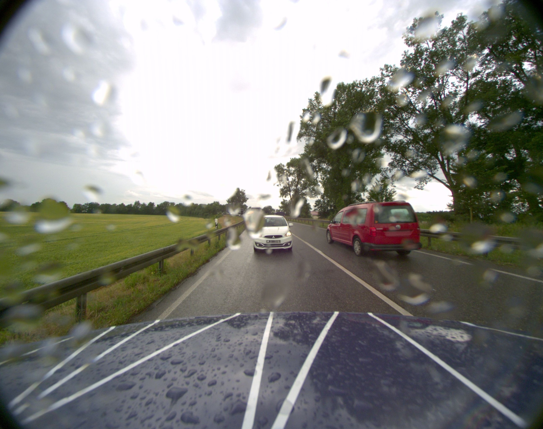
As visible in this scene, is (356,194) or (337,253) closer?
(337,253)

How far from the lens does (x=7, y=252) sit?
1312 centimetres

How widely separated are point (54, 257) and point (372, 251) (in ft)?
57.0

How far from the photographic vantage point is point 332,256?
7.32m

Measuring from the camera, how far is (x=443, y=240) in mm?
4242

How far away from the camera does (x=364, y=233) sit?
5.98 m

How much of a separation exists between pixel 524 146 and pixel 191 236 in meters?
43.5

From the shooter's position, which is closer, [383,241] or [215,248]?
[383,241]

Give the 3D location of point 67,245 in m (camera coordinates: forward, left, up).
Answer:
(16.45, 17.68, -2.51)

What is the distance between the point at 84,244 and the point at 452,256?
24638 millimetres

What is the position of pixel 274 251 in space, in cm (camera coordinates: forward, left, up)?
(816, -10, -150)

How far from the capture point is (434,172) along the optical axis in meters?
32.8

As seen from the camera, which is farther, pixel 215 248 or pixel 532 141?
pixel 532 141

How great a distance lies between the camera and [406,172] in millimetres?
35591

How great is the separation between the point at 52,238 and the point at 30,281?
20020 millimetres

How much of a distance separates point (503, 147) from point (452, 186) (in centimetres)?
2076

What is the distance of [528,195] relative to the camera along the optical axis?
22057mm

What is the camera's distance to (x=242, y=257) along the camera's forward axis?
24.4 feet

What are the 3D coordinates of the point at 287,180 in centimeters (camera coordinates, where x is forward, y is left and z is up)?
(7236, -581, 1353)

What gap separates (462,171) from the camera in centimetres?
1418

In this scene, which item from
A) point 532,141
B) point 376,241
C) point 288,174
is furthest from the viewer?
point 288,174

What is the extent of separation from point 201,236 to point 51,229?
2853 cm

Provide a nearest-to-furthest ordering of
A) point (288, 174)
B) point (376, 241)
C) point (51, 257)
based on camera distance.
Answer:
point (376, 241) < point (51, 257) < point (288, 174)
